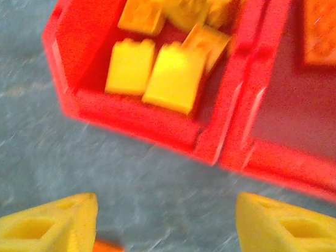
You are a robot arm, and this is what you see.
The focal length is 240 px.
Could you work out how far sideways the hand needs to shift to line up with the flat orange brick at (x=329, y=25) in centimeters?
12.3 right
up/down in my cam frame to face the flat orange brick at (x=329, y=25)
up
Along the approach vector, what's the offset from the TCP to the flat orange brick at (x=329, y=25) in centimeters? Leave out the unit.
12.3
